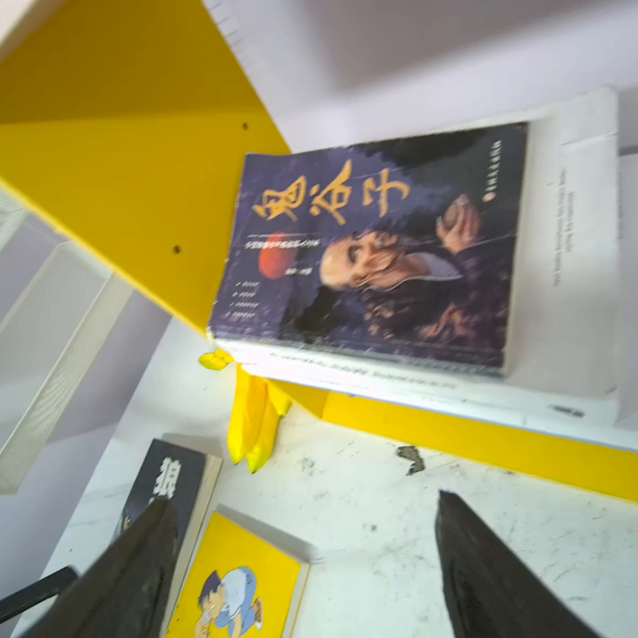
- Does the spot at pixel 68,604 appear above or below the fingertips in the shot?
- below
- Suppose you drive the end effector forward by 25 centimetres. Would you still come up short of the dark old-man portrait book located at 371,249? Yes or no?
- no
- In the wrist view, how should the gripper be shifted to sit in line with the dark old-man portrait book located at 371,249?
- 4.4 centimetres to the right; 1.9 centimetres up
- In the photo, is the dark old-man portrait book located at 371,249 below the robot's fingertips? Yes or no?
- no
